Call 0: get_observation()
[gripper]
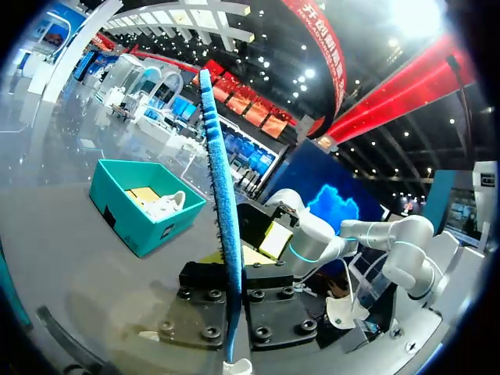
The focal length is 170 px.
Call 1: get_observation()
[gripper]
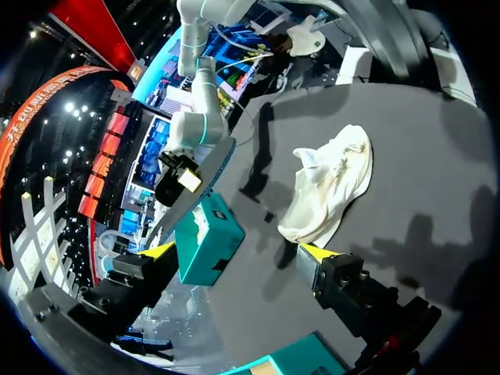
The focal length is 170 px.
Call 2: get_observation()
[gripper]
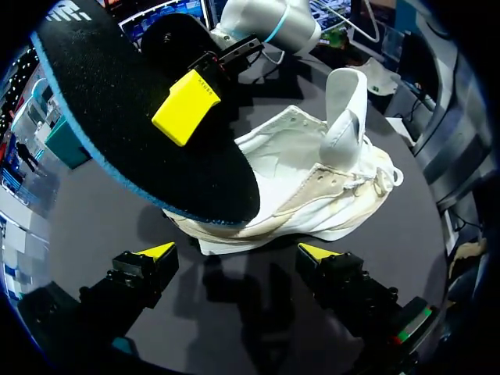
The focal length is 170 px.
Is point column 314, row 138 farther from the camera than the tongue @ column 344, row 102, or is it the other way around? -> point column 314, row 138
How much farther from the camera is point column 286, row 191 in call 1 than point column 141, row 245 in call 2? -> 0.9 feet
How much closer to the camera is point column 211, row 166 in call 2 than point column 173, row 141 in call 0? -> 16.0 feet
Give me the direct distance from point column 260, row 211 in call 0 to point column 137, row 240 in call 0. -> approximately 1.1 feet
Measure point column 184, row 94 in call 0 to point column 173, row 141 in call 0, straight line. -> approximately 10.1 feet
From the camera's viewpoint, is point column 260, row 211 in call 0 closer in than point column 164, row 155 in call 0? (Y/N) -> Y
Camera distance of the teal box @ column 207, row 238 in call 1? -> approximately 1.6 feet
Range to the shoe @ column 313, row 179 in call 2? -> approximately 0.3 feet
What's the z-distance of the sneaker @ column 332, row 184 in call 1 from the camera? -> approximately 0.9 feet
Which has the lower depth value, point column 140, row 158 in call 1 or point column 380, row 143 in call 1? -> point column 380, row 143 in call 1
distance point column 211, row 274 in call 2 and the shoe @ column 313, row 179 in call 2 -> approximately 0.5 feet
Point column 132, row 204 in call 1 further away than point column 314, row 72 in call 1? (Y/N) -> Y
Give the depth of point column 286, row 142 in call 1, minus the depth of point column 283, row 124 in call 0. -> -20.1 feet
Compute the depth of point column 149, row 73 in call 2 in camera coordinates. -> approximately 0.2 feet
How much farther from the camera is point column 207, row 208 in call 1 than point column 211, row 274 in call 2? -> 1.5 feet
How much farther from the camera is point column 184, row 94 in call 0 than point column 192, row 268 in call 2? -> 20.4 feet
